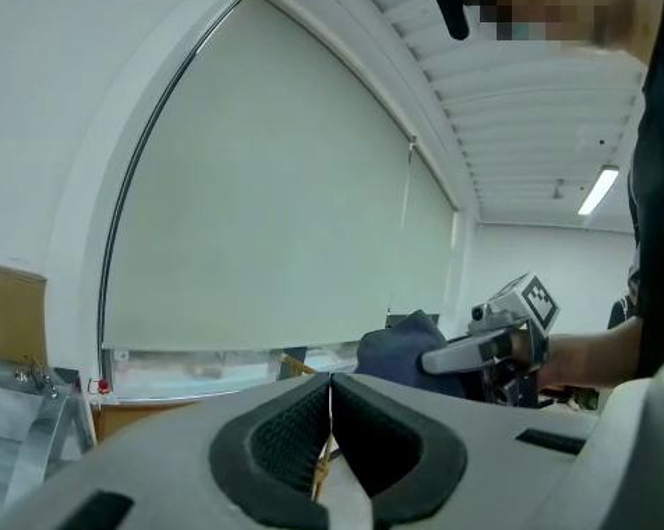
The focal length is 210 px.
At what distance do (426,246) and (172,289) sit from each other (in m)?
2.488

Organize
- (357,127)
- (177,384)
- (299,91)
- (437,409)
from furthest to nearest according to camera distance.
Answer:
(357,127), (299,91), (177,384), (437,409)

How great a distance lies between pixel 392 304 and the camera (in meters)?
1.784

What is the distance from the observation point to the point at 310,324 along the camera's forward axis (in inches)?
42.60

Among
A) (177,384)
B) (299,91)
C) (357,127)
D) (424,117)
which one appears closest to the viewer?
(177,384)

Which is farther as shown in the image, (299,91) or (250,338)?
(299,91)

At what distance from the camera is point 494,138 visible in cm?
217.0

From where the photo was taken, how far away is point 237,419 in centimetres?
5.9

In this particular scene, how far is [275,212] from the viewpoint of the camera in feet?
3.047

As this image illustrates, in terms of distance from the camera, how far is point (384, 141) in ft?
5.592

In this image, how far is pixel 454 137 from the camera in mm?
2488

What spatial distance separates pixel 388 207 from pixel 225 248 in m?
1.369

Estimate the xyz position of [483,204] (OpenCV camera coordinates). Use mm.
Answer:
(3245, -1321, 3914)

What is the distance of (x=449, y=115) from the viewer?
7.034 ft

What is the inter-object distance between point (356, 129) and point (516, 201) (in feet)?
12.592

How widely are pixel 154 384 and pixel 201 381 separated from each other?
263mm

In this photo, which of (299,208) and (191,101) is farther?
(299,208)

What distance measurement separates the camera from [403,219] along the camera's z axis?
1.952m

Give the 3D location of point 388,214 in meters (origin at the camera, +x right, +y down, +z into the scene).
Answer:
(0.473, -0.429, 1.716)

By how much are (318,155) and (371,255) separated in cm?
77.2

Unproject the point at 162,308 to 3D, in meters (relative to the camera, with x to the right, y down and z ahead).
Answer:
(-0.575, 0.146, 0.591)

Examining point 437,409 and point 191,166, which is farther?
point 191,166

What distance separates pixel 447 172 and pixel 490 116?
1069mm
